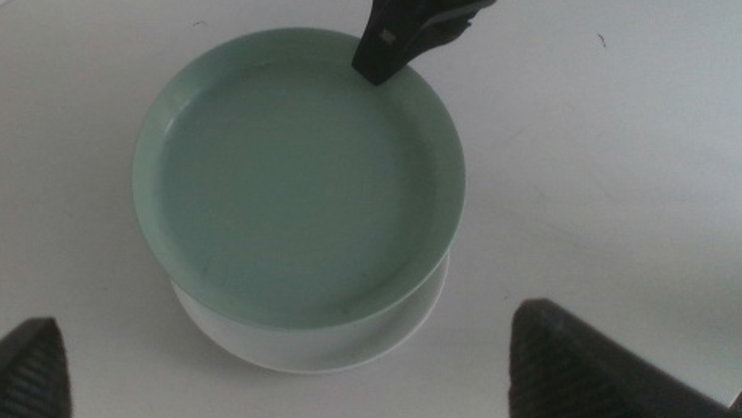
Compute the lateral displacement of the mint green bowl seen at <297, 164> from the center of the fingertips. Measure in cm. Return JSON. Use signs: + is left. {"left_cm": -1.2}
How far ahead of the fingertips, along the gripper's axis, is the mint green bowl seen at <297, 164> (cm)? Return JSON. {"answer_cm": 29.7}
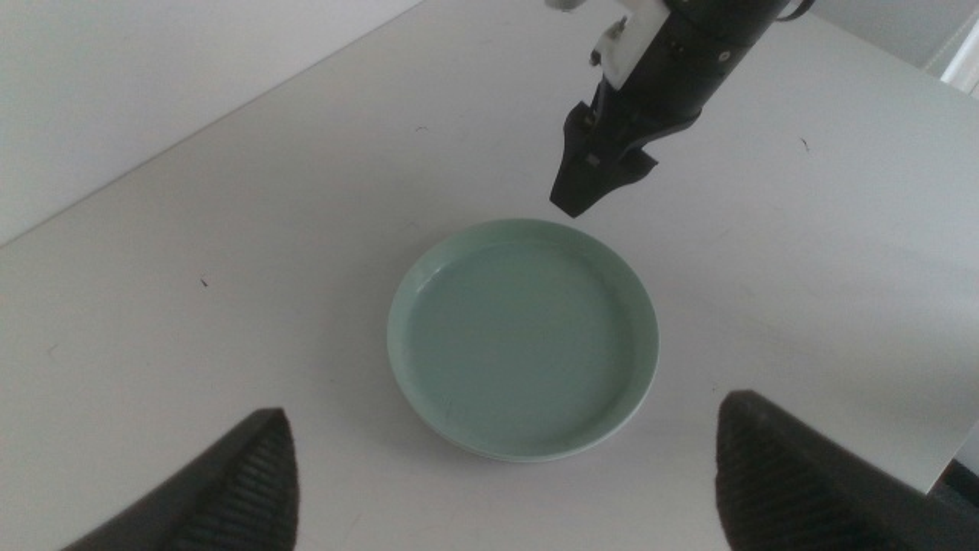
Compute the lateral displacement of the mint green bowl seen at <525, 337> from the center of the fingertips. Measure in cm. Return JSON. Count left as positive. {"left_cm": -2.3}
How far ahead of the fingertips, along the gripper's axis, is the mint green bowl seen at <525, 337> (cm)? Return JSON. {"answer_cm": 36.4}
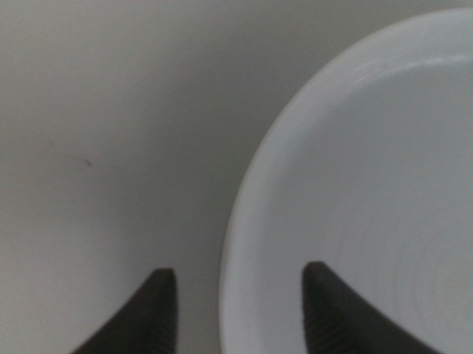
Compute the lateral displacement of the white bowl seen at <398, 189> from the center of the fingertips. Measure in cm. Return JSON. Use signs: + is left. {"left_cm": -5.9}
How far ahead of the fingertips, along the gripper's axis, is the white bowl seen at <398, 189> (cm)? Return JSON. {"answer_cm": 6.1}
